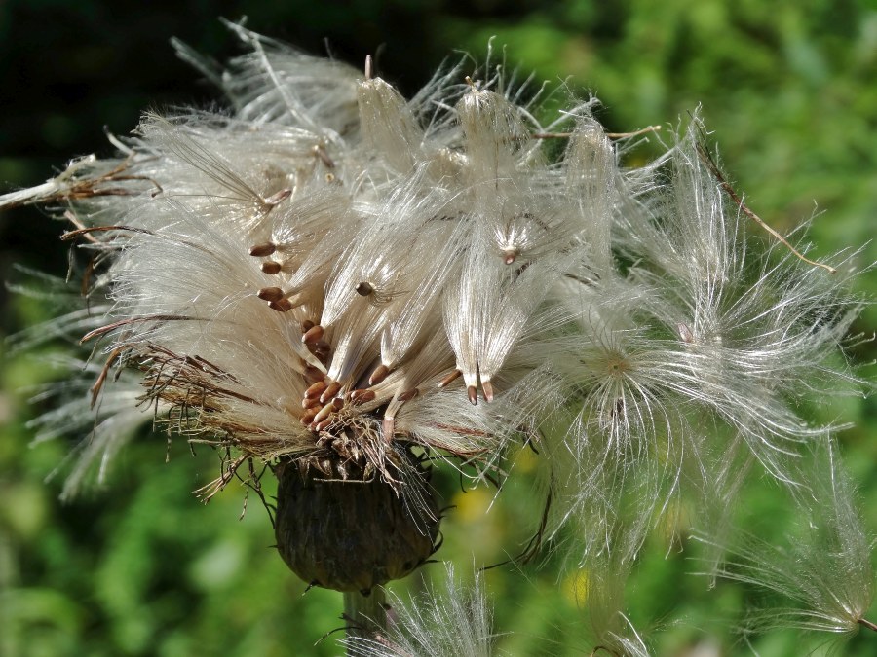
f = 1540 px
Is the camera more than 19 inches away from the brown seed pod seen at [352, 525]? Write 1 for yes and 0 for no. 0
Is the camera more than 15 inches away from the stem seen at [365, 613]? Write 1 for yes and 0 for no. 0
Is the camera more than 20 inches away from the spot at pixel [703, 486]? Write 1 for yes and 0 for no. 0
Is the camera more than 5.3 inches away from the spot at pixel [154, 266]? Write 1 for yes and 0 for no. 1
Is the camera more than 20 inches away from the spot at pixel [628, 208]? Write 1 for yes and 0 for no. 0
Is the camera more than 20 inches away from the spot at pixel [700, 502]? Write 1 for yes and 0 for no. 0
